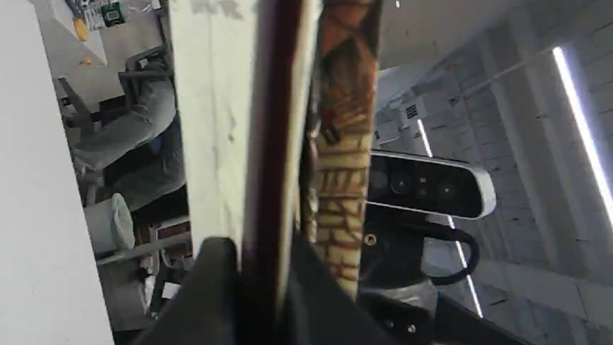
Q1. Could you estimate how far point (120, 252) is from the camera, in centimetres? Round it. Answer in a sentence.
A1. In camera coordinates, point (120, 252) has a depth of 285 cm.

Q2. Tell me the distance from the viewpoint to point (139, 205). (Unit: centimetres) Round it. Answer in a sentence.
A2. Point (139, 205) lies at roughly 311 cm from the camera.

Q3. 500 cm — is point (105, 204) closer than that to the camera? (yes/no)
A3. Yes

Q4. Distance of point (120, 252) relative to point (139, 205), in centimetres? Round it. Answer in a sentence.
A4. The distance of point (139, 205) from point (120, 252) is about 33 cm.

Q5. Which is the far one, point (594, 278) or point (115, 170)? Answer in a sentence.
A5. Of the pair point (594, 278) and point (115, 170), the one farther out is point (594, 278).

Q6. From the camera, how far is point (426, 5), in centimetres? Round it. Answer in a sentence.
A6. In this image, the depth of point (426, 5) is roughly 464 cm.

